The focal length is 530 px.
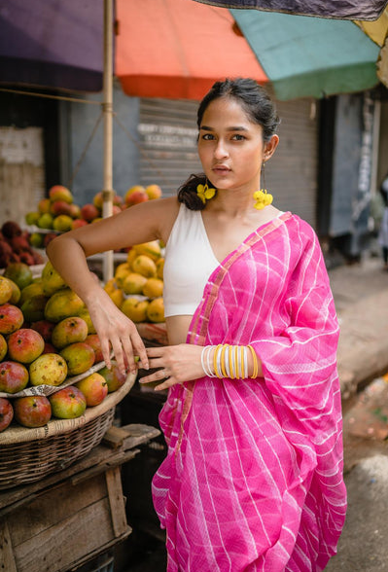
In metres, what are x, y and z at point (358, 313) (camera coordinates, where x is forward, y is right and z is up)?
(6.71, 2.10, -0.35)

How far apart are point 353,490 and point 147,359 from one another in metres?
2.08

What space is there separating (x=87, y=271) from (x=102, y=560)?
1.23 m

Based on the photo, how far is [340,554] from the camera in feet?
8.73

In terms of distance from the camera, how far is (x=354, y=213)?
33.9 ft

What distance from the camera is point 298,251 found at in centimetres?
179

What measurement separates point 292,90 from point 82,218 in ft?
5.89

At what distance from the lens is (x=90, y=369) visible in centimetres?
203

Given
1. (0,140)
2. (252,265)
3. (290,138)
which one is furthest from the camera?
(290,138)

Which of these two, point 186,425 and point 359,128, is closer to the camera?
point 186,425

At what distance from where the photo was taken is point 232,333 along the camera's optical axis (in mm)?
1755

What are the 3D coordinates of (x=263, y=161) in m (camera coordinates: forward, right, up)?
(1.88, 0.25, 0.44)

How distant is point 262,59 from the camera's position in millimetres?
3089

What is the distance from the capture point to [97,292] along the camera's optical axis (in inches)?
70.6

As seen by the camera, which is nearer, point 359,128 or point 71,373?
point 71,373

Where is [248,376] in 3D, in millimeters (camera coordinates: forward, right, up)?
(1716, 178, -297)

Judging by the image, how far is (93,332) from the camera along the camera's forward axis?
7.41ft

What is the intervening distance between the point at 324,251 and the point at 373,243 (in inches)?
94.7

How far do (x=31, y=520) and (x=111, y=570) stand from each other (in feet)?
1.76

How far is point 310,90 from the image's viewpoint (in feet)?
10.7

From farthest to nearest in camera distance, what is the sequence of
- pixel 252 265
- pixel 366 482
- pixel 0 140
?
1. pixel 0 140
2. pixel 366 482
3. pixel 252 265

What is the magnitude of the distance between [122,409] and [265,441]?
1.37m

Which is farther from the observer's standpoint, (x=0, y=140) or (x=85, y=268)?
(x=0, y=140)
